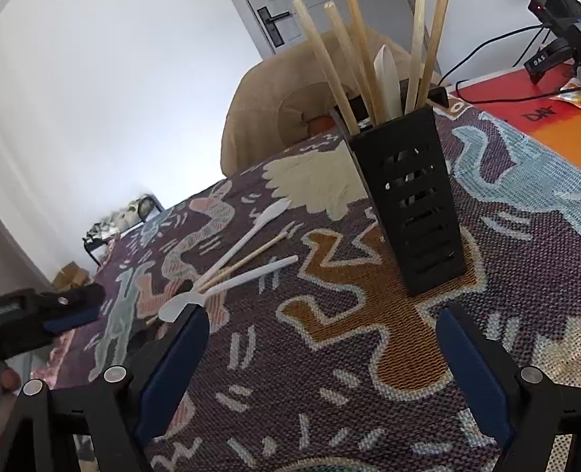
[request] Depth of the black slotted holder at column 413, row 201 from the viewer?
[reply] 167mm.
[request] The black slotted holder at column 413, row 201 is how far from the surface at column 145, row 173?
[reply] 1999mm.
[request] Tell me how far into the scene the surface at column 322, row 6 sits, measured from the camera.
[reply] 1332mm.
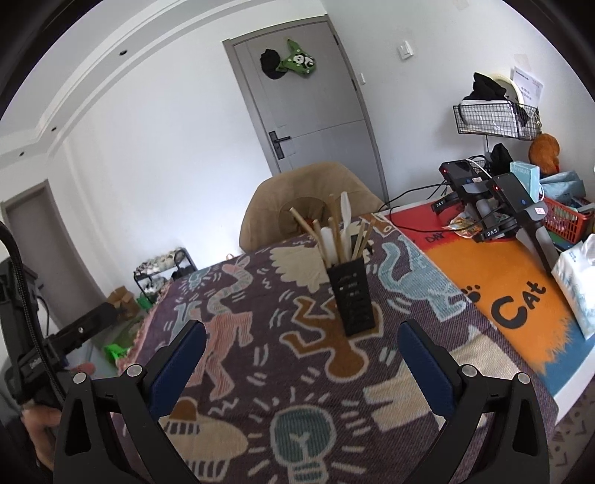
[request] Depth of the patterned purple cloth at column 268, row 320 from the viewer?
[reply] 397mm.
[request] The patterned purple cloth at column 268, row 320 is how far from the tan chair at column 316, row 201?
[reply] 525mm.
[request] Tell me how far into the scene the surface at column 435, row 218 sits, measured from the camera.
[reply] 513mm.
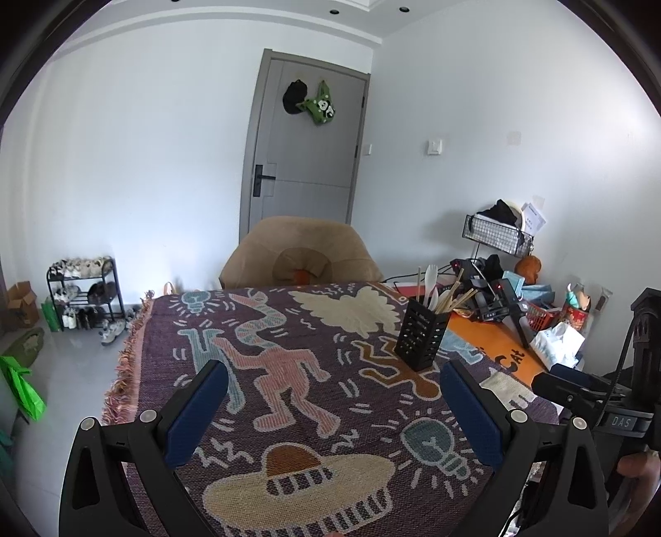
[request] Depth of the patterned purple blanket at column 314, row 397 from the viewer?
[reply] 355mm.
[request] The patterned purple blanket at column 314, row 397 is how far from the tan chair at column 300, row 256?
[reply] 624mm.
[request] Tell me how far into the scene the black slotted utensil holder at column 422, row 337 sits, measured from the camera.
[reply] 421mm.
